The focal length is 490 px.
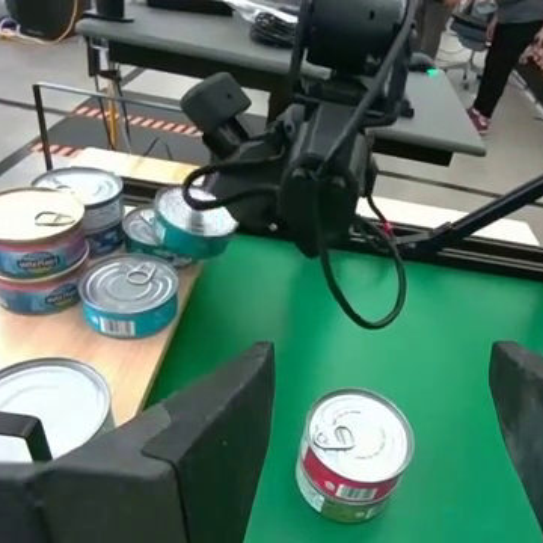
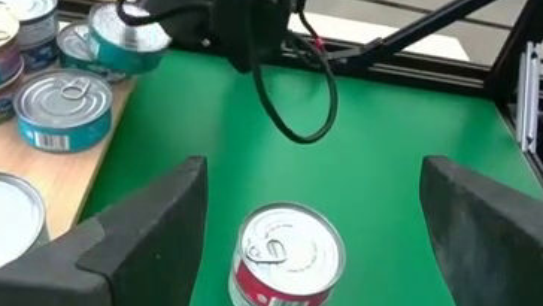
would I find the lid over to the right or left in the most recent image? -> left
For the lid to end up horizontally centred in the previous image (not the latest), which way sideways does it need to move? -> right
